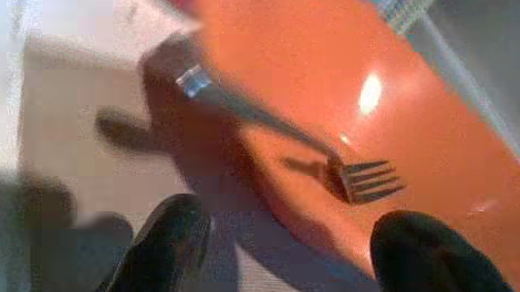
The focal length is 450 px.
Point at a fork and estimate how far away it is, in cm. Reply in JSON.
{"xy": [371, 181], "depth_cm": 23.8}
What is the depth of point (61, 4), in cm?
21.5
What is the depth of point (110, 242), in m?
0.15
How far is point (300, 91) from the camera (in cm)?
23.5
